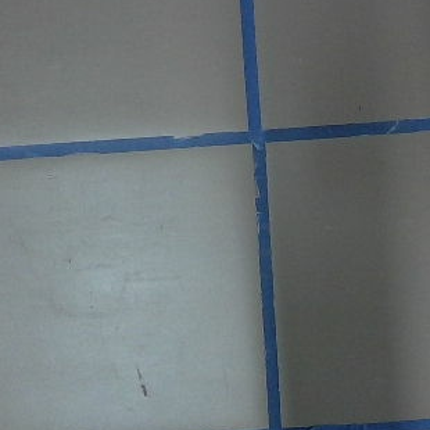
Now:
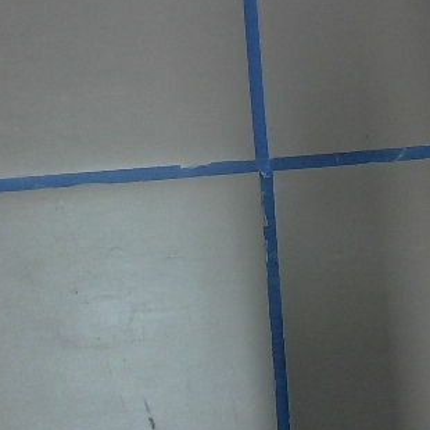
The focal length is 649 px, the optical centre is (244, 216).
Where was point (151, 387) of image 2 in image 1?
[144, 355]
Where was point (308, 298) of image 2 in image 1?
[299, 269]
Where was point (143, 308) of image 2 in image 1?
[136, 277]
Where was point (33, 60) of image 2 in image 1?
[27, 28]
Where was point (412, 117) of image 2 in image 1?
[405, 90]
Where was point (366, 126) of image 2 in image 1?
[359, 99]
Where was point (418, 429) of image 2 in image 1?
[405, 398]
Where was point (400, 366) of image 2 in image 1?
[388, 337]
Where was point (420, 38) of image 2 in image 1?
[415, 10]
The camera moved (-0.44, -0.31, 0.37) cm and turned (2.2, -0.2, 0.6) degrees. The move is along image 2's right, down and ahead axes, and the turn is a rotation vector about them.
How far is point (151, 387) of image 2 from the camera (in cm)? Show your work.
In image 1: (144, 355)
Lens distortion: small
With the camera's turn undone = (144, 355) rotated by (-2.2, 0.2, -0.6) degrees = (147, 382)
Disparity in y = 382 - 387 = -5 px, too small to triangulate
Depth by eye: about 50.7 cm
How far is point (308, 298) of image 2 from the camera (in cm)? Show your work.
In image 1: (299, 269)
Lens distortion: small
With the camera's turn undone = (299, 269) rotated by (-2.2, 0.2, -0.6) degrees = (302, 294)
Disparity in x = 302 - 308 = -6 px, too small to triangulate
Depth by eye: about 49.8 cm
